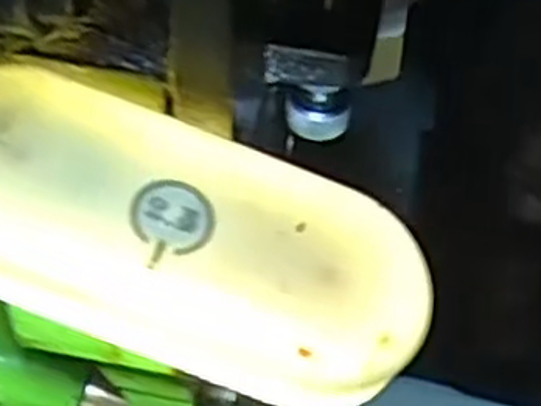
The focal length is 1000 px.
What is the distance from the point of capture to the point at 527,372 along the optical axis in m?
1.151

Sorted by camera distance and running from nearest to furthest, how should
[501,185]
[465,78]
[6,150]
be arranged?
1. [6,150]
2. [465,78]
3. [501,185]

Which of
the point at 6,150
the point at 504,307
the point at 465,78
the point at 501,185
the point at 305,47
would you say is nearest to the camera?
the point at 6,150

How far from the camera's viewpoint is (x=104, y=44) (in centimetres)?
15.5

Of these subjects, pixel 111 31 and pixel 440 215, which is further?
pixel 440 215

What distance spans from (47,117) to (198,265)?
32mm

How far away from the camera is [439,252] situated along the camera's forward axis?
104.3 cm

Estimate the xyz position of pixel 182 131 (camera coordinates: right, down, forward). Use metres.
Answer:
(-0.014, -0.011, 0.153)

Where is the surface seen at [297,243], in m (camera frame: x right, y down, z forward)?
(0.004, 0.006, 0.150)

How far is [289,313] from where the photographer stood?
0.478ft

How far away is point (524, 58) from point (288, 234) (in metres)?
0.793

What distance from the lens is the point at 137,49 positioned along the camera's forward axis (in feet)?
0.510

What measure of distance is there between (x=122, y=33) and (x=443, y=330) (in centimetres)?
100.1

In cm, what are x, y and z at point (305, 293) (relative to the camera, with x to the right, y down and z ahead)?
(0.5, 1.3, 14.7)

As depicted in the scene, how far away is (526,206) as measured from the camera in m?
1.007

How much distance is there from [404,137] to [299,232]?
31.56 inches

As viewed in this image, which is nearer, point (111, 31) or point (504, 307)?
point (111, 31)

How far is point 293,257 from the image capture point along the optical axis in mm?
149

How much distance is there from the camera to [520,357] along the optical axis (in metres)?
1.140

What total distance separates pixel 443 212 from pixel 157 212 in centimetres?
88.9

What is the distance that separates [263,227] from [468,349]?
1.023m

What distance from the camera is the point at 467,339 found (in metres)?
1.127

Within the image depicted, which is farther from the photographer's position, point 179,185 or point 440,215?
point 440,215
